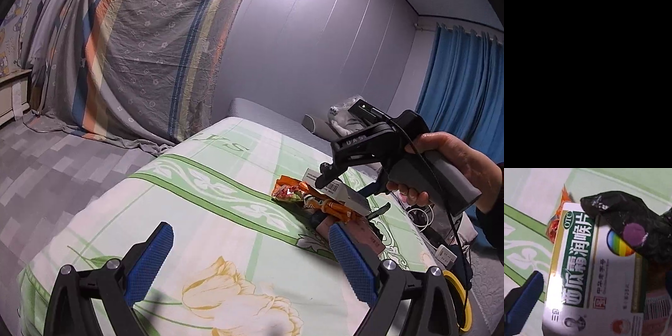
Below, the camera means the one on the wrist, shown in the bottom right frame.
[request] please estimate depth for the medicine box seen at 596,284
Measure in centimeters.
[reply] The medicine box seen at 596,284 appears at a camera distance of 9.9 centimeters.
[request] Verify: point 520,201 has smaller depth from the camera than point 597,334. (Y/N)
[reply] N.
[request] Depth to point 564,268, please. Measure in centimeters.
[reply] As far as I can tell, point 564,268 is 10.2 centimeters from the camera.
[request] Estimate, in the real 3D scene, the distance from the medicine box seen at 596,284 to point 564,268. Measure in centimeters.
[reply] The straight-line distance between the medicine box seen at 596,284 and point 564,268 is 2.3 centimeters.
